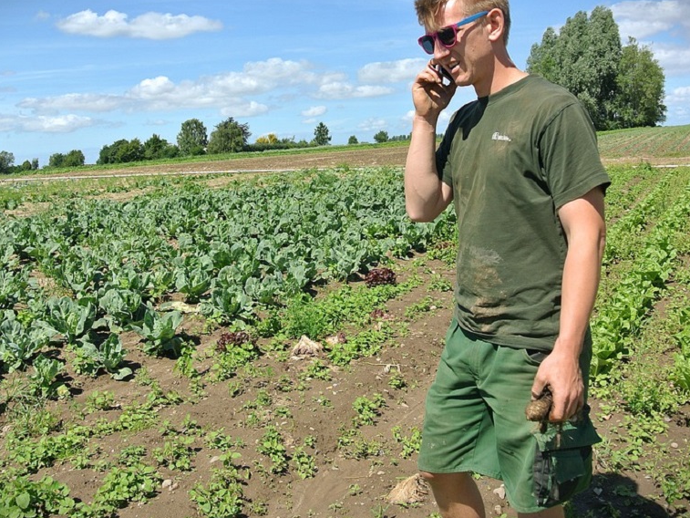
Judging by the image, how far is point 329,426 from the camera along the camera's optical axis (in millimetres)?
4957

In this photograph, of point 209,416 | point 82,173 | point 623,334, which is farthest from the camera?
point 82,173

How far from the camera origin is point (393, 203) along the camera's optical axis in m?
13.5

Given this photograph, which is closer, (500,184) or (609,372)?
(500,184)

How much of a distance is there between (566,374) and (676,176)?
2040 cm

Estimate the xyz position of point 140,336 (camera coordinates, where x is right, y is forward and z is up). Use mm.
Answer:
(-2028, 6774, -774)

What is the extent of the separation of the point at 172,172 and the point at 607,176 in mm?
33420

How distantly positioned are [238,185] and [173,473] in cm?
1675

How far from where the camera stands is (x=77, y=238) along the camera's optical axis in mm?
11687

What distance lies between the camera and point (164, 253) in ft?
30.0

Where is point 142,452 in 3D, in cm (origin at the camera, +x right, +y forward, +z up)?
(-135, 456, -129)

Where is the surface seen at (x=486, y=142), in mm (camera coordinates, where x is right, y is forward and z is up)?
(513, 2511, 423)

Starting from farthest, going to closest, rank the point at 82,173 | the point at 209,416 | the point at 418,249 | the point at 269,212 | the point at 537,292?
the point at 82,173 > the point at 269,212 > the point at 418,249 > the point at 209,416 > the point at 537,292

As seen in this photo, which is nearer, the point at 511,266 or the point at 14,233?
the point at 511,266

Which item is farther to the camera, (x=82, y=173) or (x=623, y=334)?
(x=82, y=173)

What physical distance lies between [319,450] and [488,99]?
292 centimetres

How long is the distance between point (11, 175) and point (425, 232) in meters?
41.6

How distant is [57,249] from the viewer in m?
10.1

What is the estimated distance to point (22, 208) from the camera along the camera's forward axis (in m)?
18.8

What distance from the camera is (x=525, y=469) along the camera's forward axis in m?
2.45

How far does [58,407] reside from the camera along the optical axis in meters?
5.34

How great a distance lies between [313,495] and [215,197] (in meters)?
11.7

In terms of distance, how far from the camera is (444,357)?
277 centimetres
